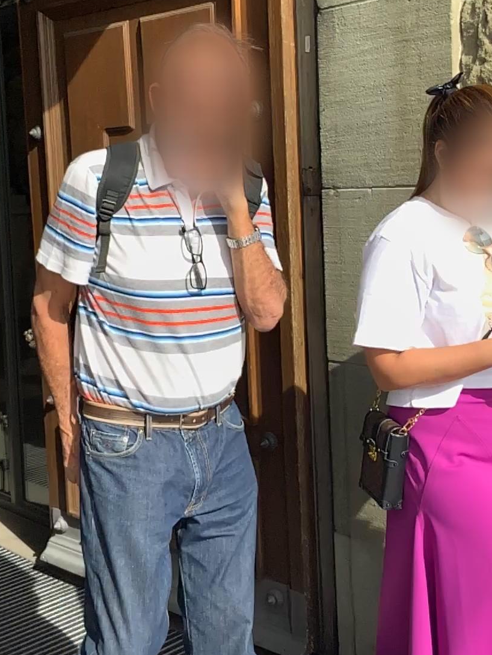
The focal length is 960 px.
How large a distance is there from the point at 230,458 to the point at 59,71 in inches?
73.7

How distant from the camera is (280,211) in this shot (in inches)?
112

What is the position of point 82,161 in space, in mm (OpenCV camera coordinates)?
(-327, -331, 1889)

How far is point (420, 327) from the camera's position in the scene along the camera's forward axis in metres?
2.00

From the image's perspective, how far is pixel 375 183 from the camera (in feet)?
8.66

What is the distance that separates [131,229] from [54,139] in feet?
5.58

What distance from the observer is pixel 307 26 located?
2725mm

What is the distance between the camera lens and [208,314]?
200cm

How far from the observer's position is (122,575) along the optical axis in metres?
1.97

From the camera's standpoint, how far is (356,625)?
2869mm

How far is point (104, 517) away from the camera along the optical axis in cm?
199

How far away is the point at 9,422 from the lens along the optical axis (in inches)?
178

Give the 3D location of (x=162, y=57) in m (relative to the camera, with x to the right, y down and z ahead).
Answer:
(-0.27, -0.88, 3.07)

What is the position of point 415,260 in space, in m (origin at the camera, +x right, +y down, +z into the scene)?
(0.34, -0.14, 1.97)
